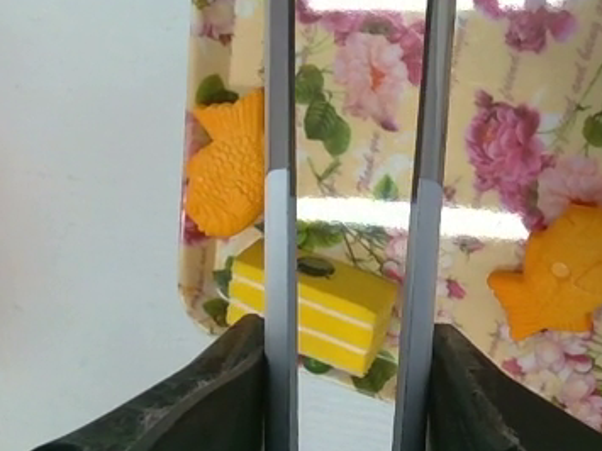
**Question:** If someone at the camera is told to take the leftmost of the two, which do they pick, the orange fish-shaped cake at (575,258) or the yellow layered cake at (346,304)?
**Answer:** The yellow layered cake

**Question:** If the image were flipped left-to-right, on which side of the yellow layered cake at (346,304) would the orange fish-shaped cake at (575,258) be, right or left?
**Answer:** Left

